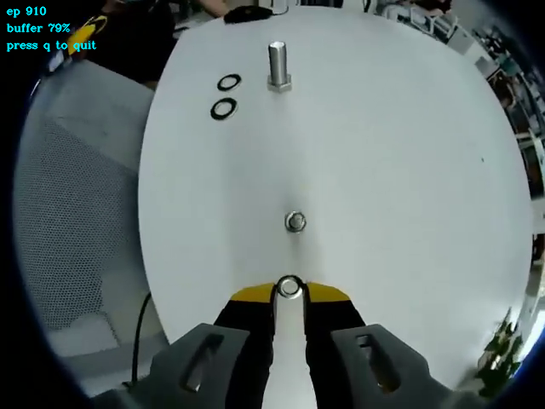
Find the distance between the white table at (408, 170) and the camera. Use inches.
7.1
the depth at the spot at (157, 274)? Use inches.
6.9
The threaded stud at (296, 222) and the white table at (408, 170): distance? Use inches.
6.2
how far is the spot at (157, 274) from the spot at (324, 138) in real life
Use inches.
10.4
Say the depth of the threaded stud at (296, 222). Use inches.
6.9
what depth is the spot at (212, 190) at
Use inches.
7.3
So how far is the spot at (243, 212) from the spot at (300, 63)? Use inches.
9.0
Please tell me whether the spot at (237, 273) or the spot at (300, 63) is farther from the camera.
spot at (300, 63)
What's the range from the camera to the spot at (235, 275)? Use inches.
6.8
